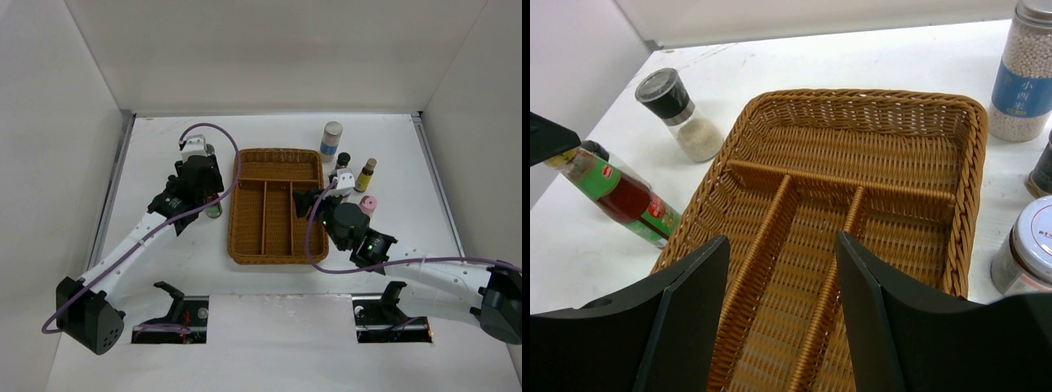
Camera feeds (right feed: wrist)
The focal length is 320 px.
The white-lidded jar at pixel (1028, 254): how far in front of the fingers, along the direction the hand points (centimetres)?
2.8 cm.
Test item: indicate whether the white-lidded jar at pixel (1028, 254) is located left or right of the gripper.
Right.
